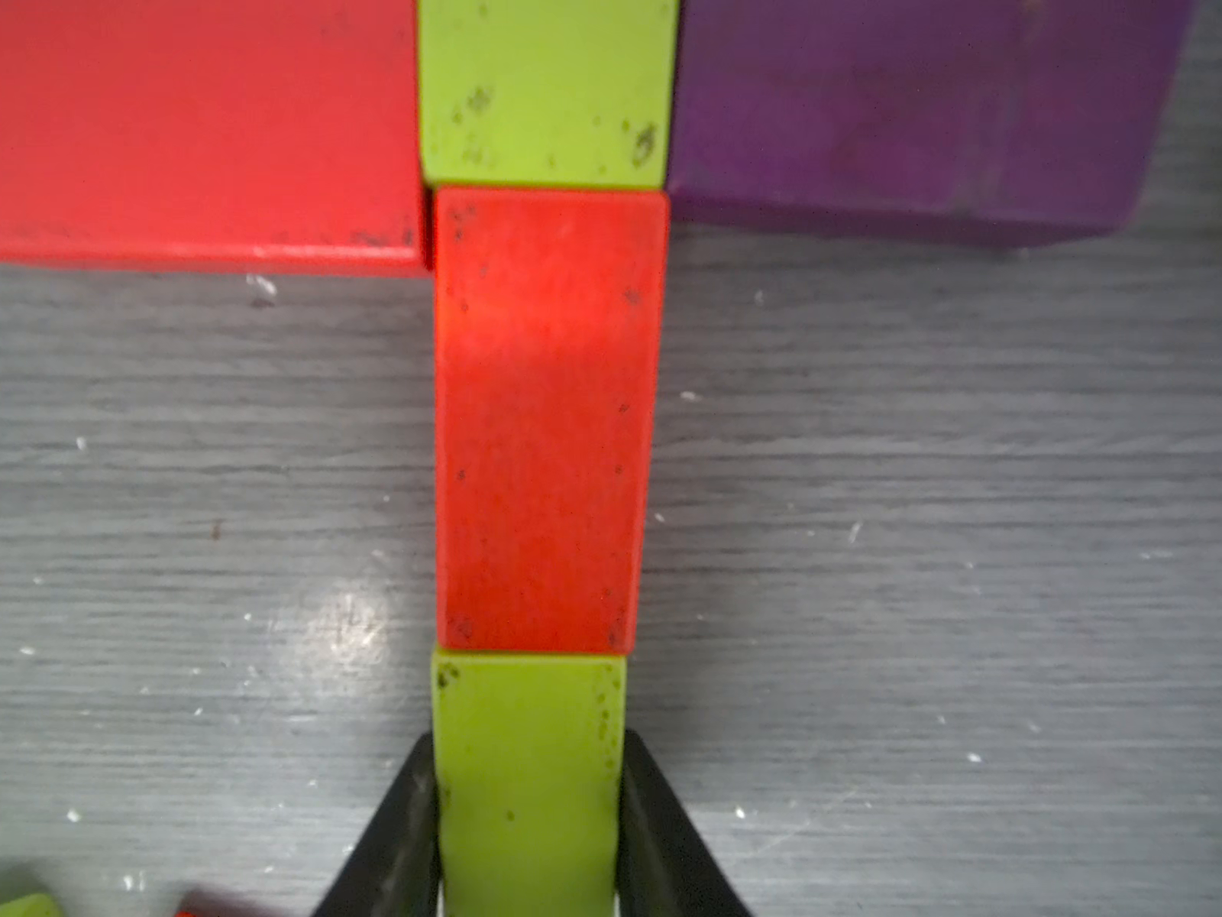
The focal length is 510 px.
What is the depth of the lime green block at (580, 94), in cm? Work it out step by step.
True size ≈ 2.8 cm
Edges: (419, 94), (670, 94)
Size in the image = 670 - 419 = 251 px
Distance from the camera = focal length · true size / size in the image = 510 · 2.8 / 251 = 5.7 cm
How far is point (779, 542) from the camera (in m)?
0.09
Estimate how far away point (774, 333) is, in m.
0.08
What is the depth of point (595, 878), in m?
0.08
